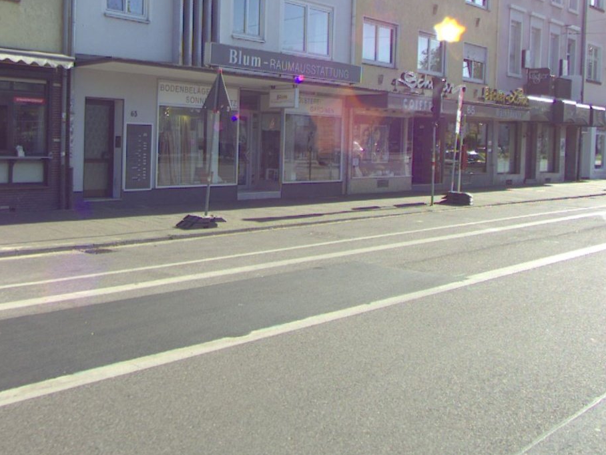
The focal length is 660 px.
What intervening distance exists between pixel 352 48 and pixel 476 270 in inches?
525

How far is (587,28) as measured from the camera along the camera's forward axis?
3698cm

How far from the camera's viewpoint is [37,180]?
12992 mm

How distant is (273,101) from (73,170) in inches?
246

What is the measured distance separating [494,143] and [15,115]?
2195cm

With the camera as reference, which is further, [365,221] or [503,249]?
[365,221]

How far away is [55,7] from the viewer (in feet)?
42.1

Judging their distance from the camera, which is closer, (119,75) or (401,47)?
(119,75)

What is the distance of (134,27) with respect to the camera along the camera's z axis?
1449cm

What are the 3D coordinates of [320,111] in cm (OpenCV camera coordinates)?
(48, -330, 1996)

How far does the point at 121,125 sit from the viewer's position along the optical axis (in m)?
14.6

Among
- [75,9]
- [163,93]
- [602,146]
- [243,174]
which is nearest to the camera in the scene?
[75,9]

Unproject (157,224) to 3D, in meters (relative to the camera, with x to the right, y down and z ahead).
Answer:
(-2.71, -0.04, 12.27)

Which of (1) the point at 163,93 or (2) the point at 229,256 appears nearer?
(2) the point at 229,256

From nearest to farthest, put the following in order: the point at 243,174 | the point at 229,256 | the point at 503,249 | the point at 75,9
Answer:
the point at 229,256, the point at 503,249, the point at 75,9, the point at 243,174

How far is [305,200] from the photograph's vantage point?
59.9 ft

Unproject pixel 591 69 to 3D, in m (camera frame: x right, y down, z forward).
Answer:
(14.68, -8.02, 37.80)

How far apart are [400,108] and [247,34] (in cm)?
793

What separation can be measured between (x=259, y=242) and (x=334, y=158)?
10.7 metres

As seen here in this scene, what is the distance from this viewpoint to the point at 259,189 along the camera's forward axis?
747 inches

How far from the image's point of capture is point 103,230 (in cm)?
1119

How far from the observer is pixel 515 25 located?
30.6 meters

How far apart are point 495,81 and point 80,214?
21407 millimetres
